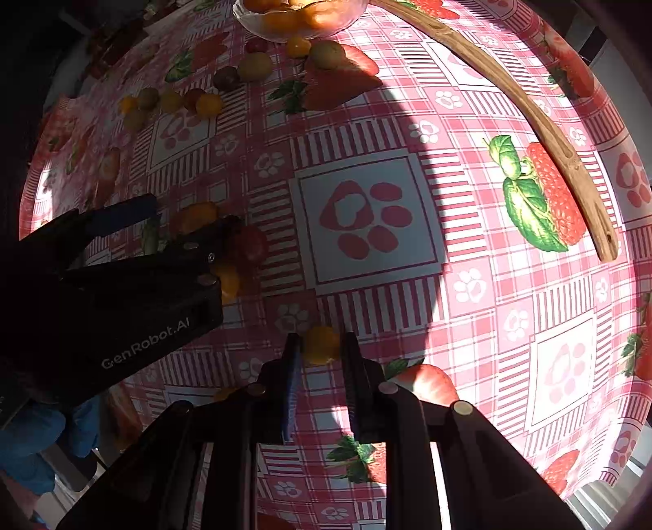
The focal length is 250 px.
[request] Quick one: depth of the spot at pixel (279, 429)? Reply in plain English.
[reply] From where the picture was taken, the spot at pixel (279, 429) is about 6.3 centimetres away.
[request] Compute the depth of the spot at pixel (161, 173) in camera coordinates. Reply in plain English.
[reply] The range from the camera to the spot at pixel (161, 173) is 15.9 centimetres.
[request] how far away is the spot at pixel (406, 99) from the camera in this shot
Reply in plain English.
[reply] The depth of the spot at pixel (406, 99) is 12.6 centimetres.
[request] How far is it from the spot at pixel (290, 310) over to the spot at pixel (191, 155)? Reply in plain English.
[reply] Measured point to point, the spot at pixel (290, 310) and the spot at pixel (191, 155) are 13.8 centimetres apart.
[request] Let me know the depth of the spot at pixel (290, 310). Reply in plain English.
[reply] Along the camera's viewing axis, the spot at pixel (290, 310) is 13.3 centimetres out.
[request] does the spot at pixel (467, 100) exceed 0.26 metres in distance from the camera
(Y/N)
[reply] N
